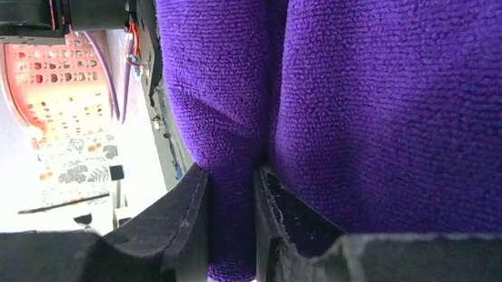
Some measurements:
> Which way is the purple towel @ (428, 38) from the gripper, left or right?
Right
